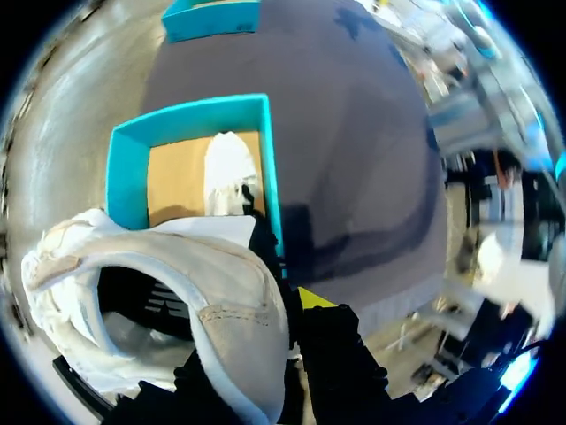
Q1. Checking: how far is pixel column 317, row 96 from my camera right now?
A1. 41.1 cm

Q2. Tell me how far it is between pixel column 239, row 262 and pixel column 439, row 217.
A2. 70.9 cm

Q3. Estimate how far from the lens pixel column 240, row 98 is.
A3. 25.2 cm

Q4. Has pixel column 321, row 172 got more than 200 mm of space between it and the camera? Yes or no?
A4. yes

